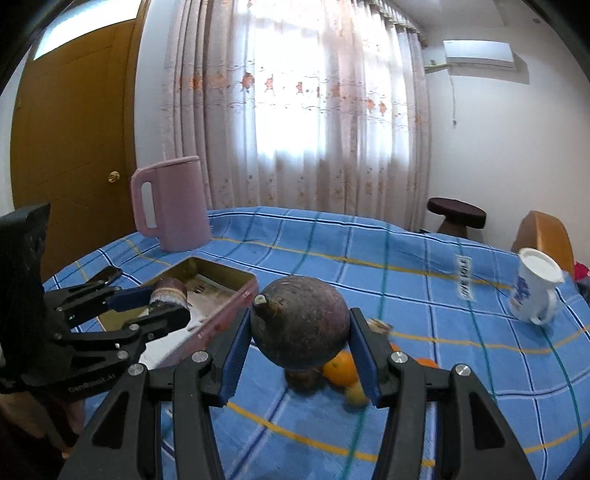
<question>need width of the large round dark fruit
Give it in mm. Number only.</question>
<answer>46</answer>
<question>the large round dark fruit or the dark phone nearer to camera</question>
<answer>large round dark fruit</answer>
